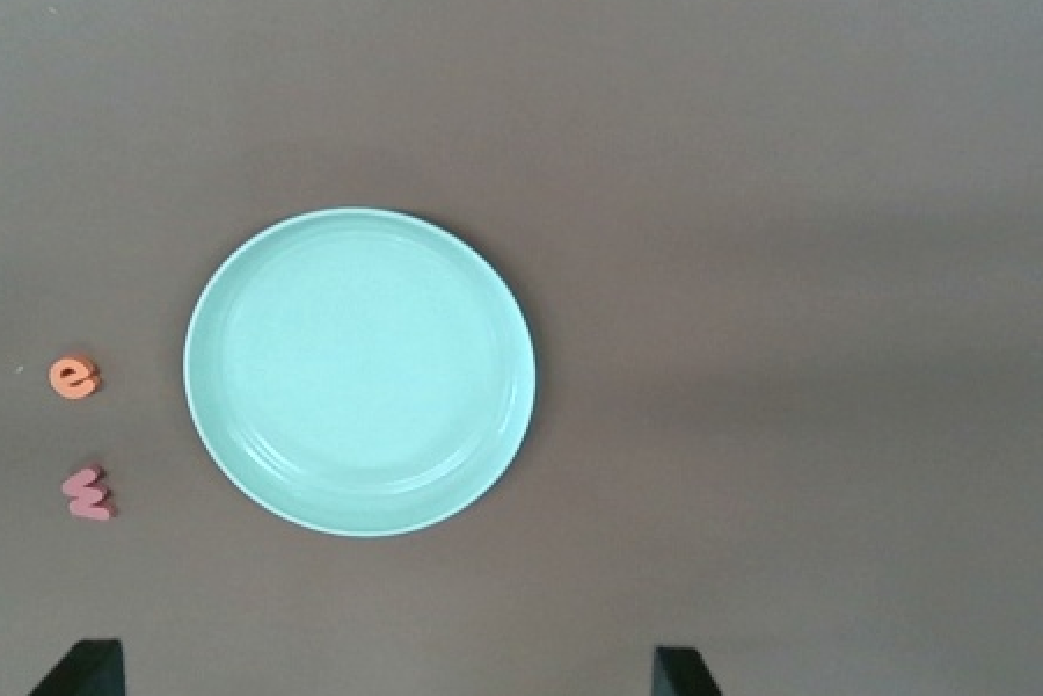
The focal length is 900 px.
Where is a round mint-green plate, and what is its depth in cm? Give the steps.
Position in the image: (360, 370)
Edge pixels: (184, 372), (534, 372)
Size in pixels = 534 - 184 = 350 px
Actual size ≈ 19.8 cm
Distance = focal length * actual size / size in pixels = 900 * 19.8 / 350 = 50.9 cm
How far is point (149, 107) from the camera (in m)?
0.48
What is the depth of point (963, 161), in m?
0.48
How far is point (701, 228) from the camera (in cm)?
49.9
